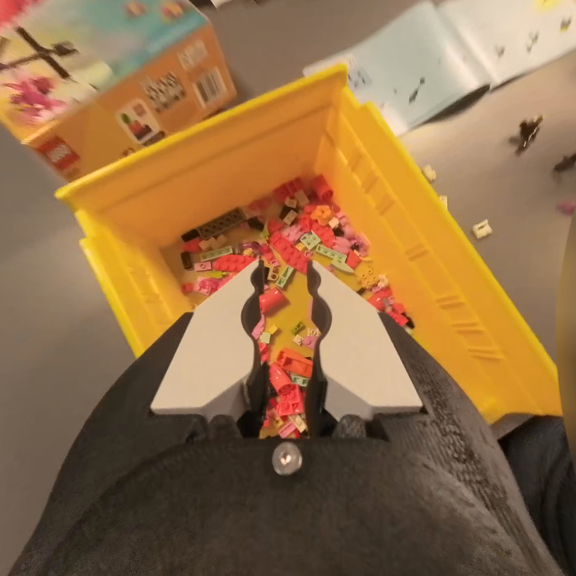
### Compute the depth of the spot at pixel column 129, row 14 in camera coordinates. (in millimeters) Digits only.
219

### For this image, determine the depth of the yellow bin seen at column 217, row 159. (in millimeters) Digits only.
192

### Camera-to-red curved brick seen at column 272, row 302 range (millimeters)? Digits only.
234

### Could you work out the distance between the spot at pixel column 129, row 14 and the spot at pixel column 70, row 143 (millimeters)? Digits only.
126

